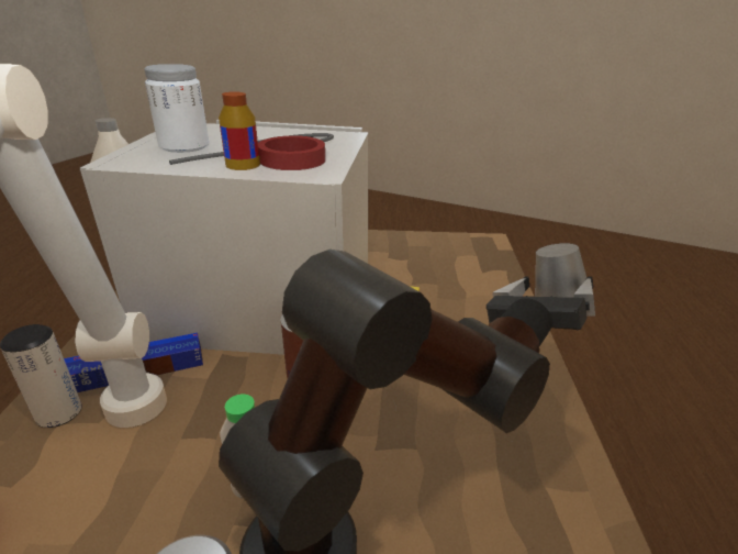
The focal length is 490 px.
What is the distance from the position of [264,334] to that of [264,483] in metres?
0.403

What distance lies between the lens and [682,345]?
202.9cm

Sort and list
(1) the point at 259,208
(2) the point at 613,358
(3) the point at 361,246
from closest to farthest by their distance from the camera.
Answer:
(1) the point at 259,208
(3) the point at 361,246
(2) the point at 613,358

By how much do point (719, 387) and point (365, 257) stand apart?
167.7cm

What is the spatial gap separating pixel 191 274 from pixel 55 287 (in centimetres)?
208.4

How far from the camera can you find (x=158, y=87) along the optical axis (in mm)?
709

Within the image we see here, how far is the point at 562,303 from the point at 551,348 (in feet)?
0.786

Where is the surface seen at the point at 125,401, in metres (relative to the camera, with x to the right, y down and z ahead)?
(-0.317, 0.164, 0.671)

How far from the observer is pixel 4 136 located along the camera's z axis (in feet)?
1.393

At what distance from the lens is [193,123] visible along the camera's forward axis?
0.746 meters

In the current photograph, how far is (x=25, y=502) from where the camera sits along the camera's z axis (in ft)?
1.919

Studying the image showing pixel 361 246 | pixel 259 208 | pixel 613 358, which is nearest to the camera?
pixel 259 208

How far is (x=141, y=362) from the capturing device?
0.670m

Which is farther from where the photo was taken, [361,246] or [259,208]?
[361,246]

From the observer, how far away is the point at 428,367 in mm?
438

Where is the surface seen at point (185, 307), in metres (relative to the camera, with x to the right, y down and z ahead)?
(-0.282, 0.047, 0.782)

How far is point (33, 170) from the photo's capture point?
1.501ft

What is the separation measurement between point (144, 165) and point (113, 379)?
290mm

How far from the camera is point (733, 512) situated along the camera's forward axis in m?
1.353

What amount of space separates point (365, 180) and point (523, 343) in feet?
1.565

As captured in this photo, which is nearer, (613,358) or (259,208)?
(259,208)

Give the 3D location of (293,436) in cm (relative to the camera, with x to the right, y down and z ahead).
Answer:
(-6.1, 13.1, 40.8)
